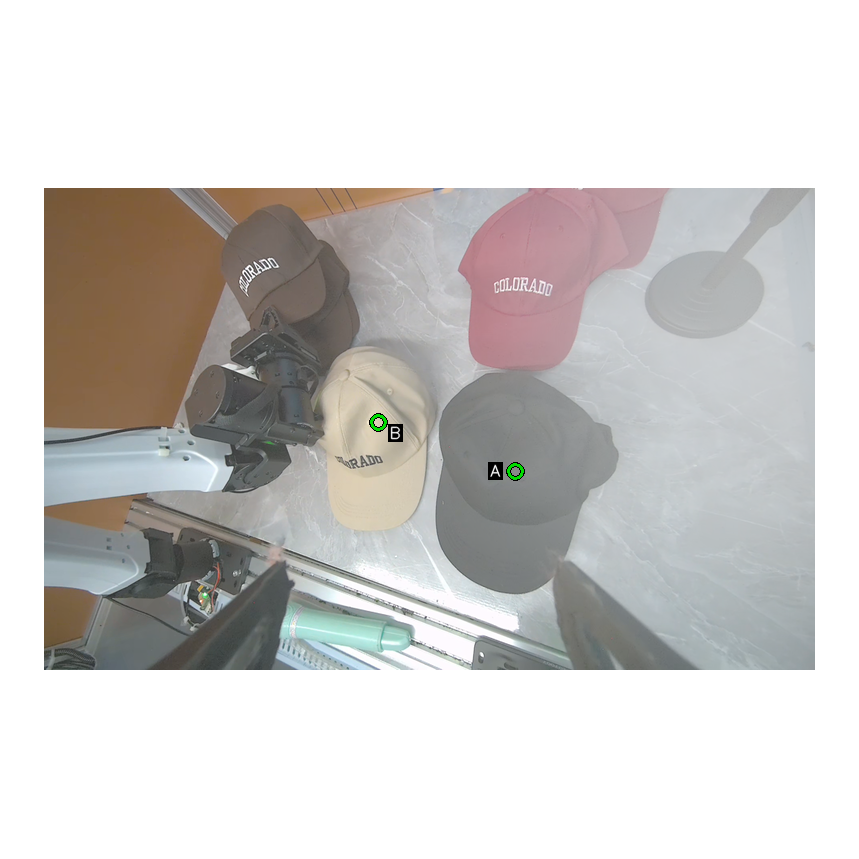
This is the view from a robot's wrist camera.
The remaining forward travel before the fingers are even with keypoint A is 164 mm.
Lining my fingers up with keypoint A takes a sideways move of 94 mm right.
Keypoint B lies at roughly 367 mm from the camera.
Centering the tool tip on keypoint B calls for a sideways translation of 61 mm left.
